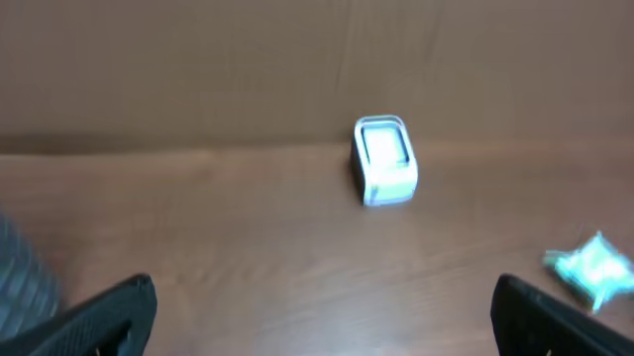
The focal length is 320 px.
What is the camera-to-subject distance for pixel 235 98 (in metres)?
0.55

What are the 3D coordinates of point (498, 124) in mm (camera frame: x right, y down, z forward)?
(380, -117, 677)

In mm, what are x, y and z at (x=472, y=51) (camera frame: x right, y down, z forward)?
(259, -216, 542)

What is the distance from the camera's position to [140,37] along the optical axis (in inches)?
18.07

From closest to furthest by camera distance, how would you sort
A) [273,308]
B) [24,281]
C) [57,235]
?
1. [24,281]
2. [273,308]
3. [57,235]

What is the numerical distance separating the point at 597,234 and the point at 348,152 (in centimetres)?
43.8

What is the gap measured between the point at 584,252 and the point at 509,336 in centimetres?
53.0

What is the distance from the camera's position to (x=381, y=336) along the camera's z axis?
0.40 m

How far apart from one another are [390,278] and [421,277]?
4.4 cm

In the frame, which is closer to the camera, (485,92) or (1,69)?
(1,69)

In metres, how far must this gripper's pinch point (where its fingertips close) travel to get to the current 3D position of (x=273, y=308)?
0.35

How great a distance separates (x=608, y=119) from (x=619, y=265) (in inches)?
16.34

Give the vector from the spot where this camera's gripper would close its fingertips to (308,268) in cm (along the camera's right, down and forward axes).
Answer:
(-1.4, 9.1, 35.3)

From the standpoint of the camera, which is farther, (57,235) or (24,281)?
(57,235)

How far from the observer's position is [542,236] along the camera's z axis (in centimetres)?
51.6

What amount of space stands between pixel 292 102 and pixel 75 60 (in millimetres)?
333

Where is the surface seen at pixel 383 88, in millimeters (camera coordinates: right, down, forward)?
(115, -162, 575)

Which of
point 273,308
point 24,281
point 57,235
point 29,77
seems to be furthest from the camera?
point 29,77

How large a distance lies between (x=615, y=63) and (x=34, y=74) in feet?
3.27

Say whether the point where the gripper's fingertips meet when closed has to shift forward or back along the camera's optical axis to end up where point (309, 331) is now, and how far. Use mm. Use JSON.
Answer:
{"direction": "forward", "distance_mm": 299}

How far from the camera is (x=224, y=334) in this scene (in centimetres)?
38.4

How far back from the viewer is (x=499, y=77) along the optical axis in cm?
58.8

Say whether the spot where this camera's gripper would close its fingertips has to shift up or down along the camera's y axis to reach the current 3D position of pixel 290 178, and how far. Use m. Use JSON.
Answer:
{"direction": "up", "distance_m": 0.035}

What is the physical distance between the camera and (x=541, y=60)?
0.57m

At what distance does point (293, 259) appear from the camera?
0.46m

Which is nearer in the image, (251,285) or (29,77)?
(251,285)

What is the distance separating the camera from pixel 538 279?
46.4 centimetres
